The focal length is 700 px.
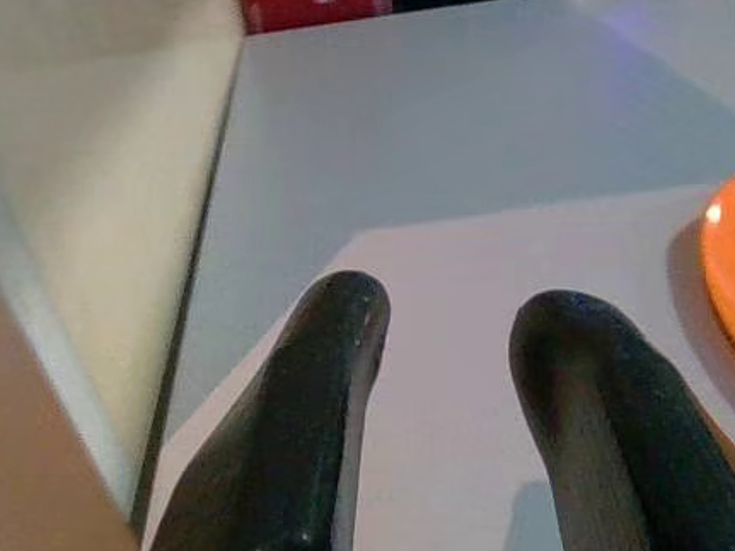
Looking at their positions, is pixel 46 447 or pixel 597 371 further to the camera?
pixel 46 447

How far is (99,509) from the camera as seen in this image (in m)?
0.232

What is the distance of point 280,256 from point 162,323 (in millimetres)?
70

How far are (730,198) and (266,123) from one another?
32.5 cm

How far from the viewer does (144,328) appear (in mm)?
295

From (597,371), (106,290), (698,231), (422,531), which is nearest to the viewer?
(597,371)

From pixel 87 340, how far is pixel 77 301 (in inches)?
0.54

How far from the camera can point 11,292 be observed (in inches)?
7.74

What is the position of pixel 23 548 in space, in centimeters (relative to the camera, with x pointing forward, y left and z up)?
(24.1, 11.7, -9.3)

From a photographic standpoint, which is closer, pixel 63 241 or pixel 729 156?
pixel 63 241

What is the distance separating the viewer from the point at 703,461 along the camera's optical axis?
62 mm

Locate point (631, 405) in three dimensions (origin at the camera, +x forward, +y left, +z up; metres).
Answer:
(0.069, -0.027, -0.013)

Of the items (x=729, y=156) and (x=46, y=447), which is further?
(x=729, y=156)

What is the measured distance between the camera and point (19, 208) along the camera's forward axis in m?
0.209

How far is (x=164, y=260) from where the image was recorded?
338 millimetres

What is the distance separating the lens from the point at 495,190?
387 millimetres

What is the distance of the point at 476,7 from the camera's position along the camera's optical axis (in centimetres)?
73.2

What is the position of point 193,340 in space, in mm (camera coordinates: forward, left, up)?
(308, 77, -29)

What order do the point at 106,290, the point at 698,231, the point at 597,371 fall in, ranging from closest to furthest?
the point at 597,371
the point at 106,290
the point at 698,231

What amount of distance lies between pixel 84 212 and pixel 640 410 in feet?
0.759

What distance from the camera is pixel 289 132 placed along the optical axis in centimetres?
49.6

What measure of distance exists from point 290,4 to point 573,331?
73.4 centimetres

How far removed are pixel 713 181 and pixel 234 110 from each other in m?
0.355
